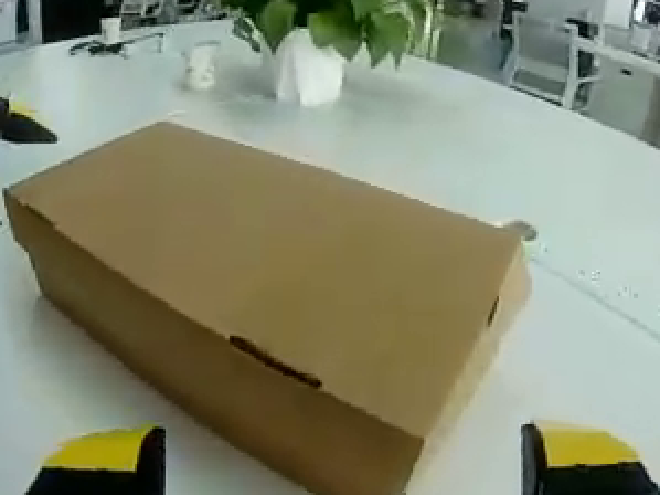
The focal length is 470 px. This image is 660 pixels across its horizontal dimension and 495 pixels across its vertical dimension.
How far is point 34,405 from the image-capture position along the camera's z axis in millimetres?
227

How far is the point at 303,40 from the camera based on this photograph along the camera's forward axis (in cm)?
66.1

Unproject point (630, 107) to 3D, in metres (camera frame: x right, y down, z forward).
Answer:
(1.871, -0.856, 2.364)

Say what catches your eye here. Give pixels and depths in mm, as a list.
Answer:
- box [270, 292]: 195 mm
- plant [314, 5]: 603 mm

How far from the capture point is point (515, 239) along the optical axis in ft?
0.793

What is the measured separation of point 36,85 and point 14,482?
0.960 metres

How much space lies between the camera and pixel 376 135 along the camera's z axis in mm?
626

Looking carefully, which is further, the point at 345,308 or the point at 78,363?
the point at 78,363

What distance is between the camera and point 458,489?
0.690 ft

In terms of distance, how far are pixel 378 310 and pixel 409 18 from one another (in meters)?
0.589

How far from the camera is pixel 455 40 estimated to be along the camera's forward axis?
4.773m

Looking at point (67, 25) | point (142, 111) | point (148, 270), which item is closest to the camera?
point (148, 270)

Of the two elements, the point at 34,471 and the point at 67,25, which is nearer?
the point at 34,471

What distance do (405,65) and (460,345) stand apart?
1060 millimetres

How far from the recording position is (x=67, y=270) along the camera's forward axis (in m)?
0.241

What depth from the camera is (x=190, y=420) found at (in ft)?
0.777

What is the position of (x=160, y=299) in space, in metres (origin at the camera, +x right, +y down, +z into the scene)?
(-0.071, 0.022, 0.185)

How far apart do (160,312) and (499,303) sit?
15.3cm
